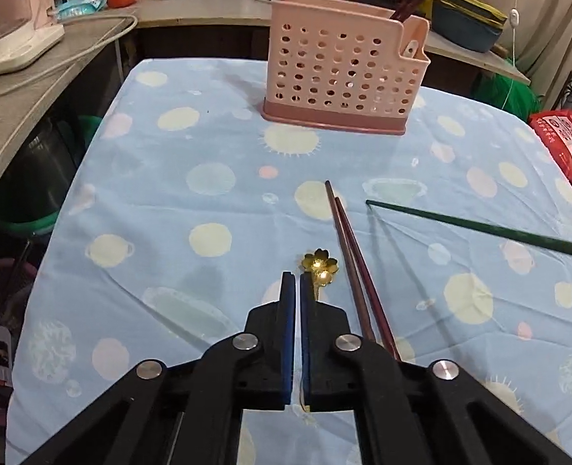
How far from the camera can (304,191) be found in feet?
0.968

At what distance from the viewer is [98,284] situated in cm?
21.4

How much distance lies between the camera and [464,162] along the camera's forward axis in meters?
0.354

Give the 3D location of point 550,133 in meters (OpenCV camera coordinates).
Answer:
(0.931, -0.316, 0.759)

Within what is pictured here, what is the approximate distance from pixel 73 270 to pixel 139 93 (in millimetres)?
275

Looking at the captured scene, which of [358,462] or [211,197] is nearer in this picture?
[358,462]

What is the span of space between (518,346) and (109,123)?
0.507 m

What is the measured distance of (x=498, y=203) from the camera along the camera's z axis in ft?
1.032

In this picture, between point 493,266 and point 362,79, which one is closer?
point 493,266

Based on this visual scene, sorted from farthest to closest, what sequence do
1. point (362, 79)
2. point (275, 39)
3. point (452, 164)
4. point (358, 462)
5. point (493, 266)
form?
point (452, 164) > point (362, 79) > point (275, 39) > point (493, 266) > point (358, 462)

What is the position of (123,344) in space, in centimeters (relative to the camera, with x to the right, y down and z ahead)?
(-11.4, 8.2, 19.0)

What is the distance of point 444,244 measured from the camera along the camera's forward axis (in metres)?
0.271

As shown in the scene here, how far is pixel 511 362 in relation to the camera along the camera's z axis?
20.1 cm

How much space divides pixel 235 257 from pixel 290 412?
12.5 centimetres

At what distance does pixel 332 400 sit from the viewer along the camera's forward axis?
66 mm

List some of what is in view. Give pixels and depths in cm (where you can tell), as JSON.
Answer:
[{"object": "gold flower spoon", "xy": [320, 267], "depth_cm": 24.1}, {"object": "red bag", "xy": [569, 139]}, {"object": "blue cloth", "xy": [175, 185], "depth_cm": 28.3}, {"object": "pink perforated caddy", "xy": [338, 83], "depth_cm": 31.6}, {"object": "pink kettle", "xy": [13, 12]}]

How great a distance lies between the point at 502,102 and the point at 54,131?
1232 millimetres

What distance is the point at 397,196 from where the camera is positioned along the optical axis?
0.303 metres
